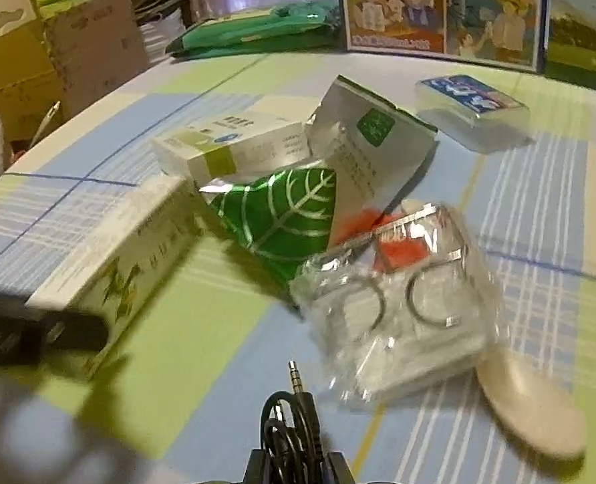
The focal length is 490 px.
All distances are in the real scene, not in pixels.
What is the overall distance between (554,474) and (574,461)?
0.036 ft

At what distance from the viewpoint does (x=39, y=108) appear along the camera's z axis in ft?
3.54

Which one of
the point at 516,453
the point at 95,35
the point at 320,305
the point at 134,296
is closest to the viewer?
the point at 516,453

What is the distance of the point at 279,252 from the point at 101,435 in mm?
119

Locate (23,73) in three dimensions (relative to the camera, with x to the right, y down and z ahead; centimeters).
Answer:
(-64.7, -44.0, 103.8)

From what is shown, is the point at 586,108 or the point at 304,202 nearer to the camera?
the point at 304,202

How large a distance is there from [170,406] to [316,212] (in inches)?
4.57

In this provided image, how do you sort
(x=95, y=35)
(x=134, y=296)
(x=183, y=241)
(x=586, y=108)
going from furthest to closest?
(x=95, y=35), (x=586, y=108), (x=183, y=241), (x=134, y=296)

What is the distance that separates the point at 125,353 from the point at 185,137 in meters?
0.15

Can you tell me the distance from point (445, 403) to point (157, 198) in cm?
17.8

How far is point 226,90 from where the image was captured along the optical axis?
499 mm

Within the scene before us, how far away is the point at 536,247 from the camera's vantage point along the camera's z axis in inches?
10.11

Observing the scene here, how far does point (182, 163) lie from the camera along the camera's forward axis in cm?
27.1

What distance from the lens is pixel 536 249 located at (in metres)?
0.25

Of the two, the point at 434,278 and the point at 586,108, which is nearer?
the point at 434,278

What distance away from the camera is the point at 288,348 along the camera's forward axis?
21.7 cm

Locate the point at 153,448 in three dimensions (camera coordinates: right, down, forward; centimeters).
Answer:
(-5.8, 8.0, 18.0)

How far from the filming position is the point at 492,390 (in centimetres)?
17.7

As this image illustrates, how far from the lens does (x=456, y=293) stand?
183mm

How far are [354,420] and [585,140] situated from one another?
315mm

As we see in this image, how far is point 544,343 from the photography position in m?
0.20

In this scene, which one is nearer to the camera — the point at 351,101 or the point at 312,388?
the point at 312,388

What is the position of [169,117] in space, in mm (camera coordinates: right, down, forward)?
(-121, -123, 462)
